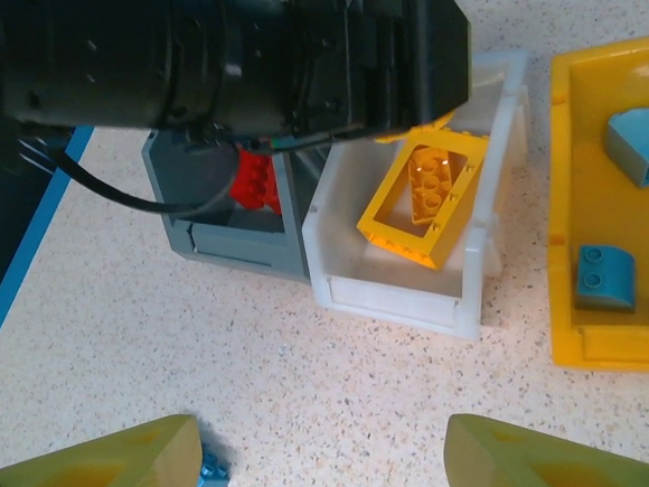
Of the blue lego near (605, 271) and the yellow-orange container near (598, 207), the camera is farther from the yellow-orange container.
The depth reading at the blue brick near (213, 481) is 12.9 inches.
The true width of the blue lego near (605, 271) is 1.3 inches.
